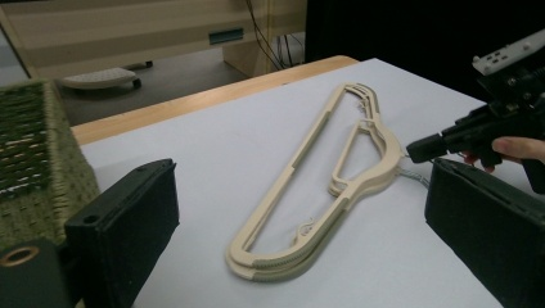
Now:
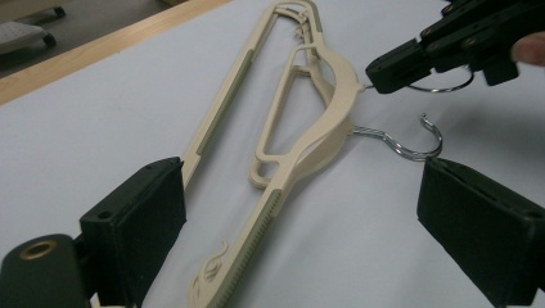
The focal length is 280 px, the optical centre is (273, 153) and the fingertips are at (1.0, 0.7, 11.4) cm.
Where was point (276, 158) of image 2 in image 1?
[346, 181]
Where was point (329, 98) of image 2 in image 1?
[383, 152]
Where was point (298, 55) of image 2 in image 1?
[362, 124]
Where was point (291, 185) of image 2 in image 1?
[355, 197]
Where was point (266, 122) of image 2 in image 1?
[340, 157]
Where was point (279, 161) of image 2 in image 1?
[348, 183]
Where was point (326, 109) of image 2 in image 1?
[381, 160]
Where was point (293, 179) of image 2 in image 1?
[357, 194]
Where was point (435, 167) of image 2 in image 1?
[444, 169]
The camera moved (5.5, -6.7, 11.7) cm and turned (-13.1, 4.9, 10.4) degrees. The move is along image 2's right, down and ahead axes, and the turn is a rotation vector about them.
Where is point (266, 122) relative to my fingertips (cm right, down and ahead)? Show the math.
Same point in image 1: (340, 157)
Lens distortion: small
Corrected for the turn = (340, 157) rotated by (13.1, -4.9, -10.4) degrees = (310, 83)
Shift in x = 310 - 266 = 44 px
Pixels from centre = 310 - 273 = 37 px
Depth = (focal length * move right - pixels from centre * move ahead) / shift = (280 * 5.5 - 37 * 11.7) / 44 = (1540 - 432.9) / 44 = 1107.1 / 44 = 25.2 cm
Right of the camera = (x - centre x) * depth / focal length = (266 - 273) * 25.2 / 280 = -0.6 cm
Down from the camera = (y - centre y) * depth / focal length = (122 - 153) * 25.2 / 280 = -2.8 cm
Offset = (right, down, depth) - fingertips = (-0.6, -2.8, 25.2) - (1.0, 0.7, 11.4) = (-1.6, -3.5, 13.8) cm
Would closing now pinch that exact spot? no
